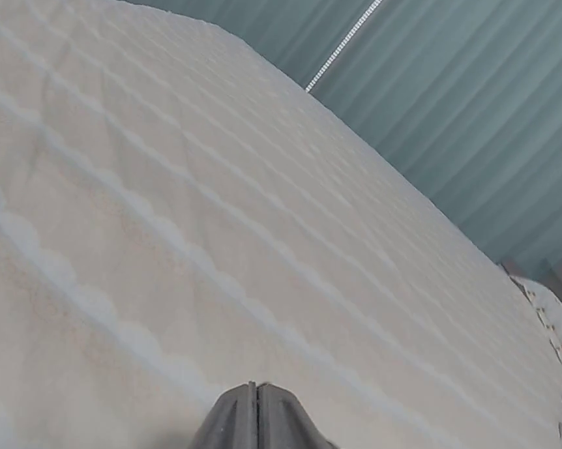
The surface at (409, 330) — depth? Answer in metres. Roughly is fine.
about 0.37 m

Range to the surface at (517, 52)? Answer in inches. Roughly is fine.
about 47 in

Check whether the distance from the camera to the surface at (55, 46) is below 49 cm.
yes

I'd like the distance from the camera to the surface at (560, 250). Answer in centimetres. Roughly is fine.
about 154 cm

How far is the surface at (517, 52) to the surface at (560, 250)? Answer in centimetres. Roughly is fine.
about 105 cm

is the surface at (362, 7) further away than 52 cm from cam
yes

